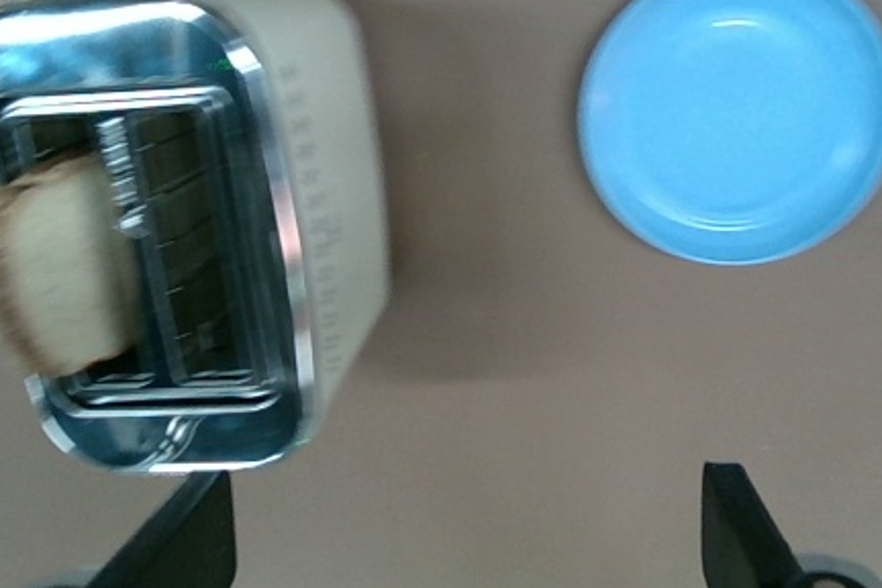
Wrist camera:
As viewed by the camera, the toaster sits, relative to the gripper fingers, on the left.
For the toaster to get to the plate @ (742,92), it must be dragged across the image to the right.
